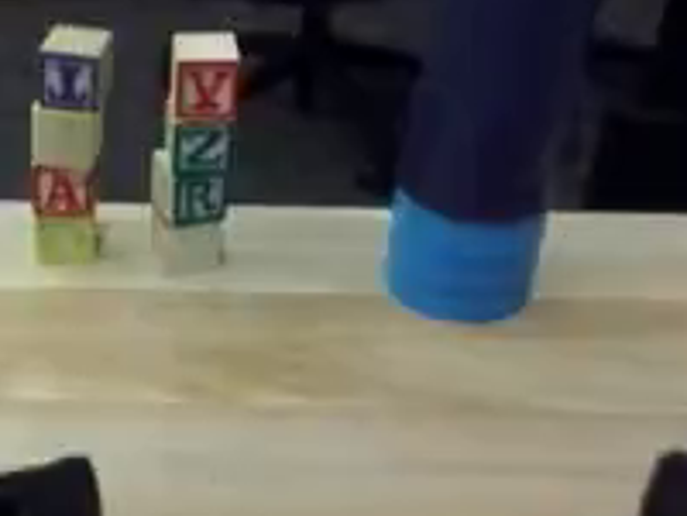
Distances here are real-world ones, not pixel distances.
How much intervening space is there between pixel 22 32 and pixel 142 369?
2609 millimetres

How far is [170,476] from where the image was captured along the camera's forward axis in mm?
525

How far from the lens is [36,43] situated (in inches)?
117.28

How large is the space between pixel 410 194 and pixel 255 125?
2.033 m

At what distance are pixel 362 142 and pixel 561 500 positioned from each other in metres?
2.104

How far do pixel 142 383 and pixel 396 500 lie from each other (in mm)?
130

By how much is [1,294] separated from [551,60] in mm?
280

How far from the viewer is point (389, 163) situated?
254.7cm

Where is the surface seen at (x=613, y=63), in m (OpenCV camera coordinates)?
(0.490, -0.357, 2.572)

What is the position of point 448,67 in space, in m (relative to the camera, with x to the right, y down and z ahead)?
(0.044, -0.084, 0.595)

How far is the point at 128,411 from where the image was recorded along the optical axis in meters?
0.556

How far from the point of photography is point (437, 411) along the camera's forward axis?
23.00 inches

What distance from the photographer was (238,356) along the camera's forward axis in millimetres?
601

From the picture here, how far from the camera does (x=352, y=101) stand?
276.7 centimetres

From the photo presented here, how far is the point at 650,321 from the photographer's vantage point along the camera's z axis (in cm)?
66.6

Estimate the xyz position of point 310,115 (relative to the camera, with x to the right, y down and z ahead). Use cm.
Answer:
(-7.6, -29.5, 270.6)

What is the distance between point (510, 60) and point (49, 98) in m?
0.209

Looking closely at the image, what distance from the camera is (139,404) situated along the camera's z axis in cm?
56.2
